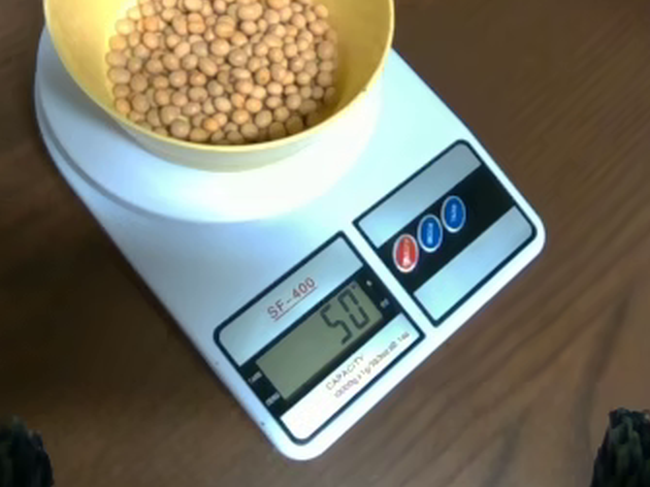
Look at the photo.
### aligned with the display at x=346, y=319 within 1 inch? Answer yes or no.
No

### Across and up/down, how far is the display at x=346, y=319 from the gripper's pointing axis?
Right by 0.8 cm and down by 6.9 cm

